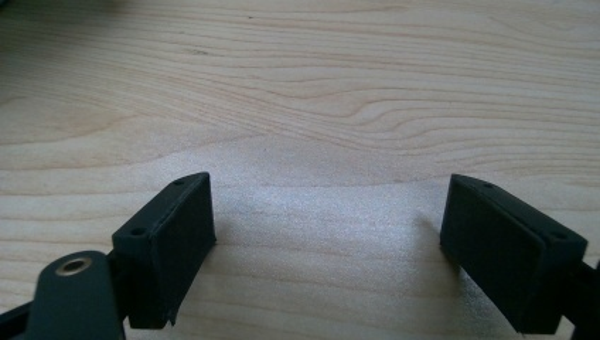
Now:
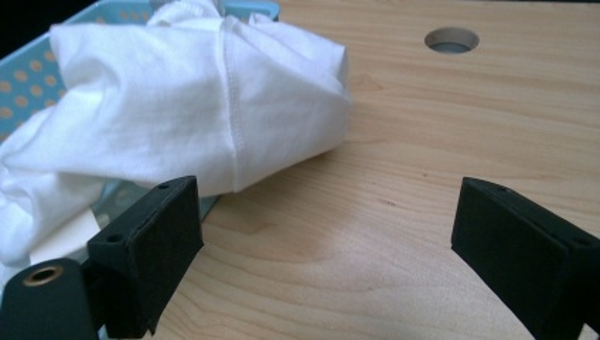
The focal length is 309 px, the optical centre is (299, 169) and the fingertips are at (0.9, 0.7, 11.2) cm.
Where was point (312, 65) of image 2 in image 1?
out of view
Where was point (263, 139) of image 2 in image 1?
out of view
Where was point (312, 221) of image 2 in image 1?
[84, 86]
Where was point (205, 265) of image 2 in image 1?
out of view
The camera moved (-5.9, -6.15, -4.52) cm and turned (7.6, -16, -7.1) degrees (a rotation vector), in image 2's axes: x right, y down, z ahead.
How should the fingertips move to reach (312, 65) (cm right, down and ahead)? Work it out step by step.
Same point in image 1: out of view, so can't triangulate
Depth by eye ≈ 17.1 cm
Right of the camera = (x − centre x) × depth ÷ focal length = (312 − 299) × 17.1 ÷ 309 = 0.7 cm
Down from the camera = (y − centre y) × depth ÷ focal length = (65 − 169) × 17.1 ÷ 309 = -5.8 cm
From the fingertips = (right, down, depth) − fingertips = (0.7, -5.8, 17.1) − (0.9, 0.7, 11.2) = (-0.2, -6.5, 5.9) cm
If I closed now, would that point be between the fingertips? no
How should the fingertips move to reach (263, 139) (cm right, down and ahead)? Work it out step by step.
Same point in image 1: out of view, so can't triangulate
Depth by eye ≈ 15.7 cm
Right of the camera = (x − centre x) × depth ÷ focal length = (263 − 299) × 15.7 ÷ 309 = -1.8 cm
Down from the camera = (y − centre y) × depth ÷ focal length = (139 − 169) × 15.7 ÷ 309 = -1.5 cm
From the fingertips = (right, down, depth) − fingertips = (-1.8, -1.5, 15.7) − (0.9, 0.7, 11.2) = (-2.7, -2.2, 4.5) cm
If I closed now, would that point be between the fingertips? no
